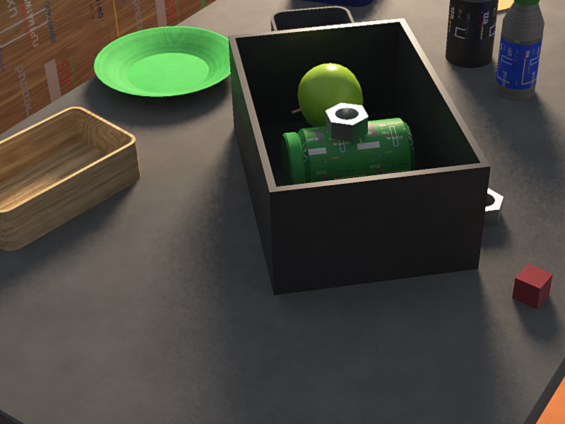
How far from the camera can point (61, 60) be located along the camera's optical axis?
141.5 cm

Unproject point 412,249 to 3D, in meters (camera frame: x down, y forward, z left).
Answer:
(0.035, 0.945, -0.121)

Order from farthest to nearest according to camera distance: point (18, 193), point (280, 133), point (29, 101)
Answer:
1. point (29, 101)
2. point (280, 133)
3. point (18, 193)

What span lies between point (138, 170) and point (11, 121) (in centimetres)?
35.2

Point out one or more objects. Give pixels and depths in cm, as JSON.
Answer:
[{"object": "nut", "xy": [347, 122], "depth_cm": 101.2}, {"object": "plate", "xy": [164, 61], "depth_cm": 131.2}]

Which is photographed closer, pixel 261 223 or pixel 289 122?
pixel 261 223

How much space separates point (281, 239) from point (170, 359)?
145mm

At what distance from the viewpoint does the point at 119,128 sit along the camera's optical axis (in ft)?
3.612

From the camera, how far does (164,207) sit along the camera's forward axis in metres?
1.066

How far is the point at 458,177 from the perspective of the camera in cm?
90.3

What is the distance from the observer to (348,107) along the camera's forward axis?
1036 mm

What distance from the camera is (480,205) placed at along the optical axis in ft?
3.042

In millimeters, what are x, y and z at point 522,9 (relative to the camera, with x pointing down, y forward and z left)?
(-233, 1160, -277)

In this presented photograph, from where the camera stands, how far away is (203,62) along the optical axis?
130.8 centimetres

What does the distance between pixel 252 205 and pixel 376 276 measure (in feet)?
0.573

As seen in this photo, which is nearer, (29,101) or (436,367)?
(436,367)

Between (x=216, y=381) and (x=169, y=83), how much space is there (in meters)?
0.512

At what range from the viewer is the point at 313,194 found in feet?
2.914
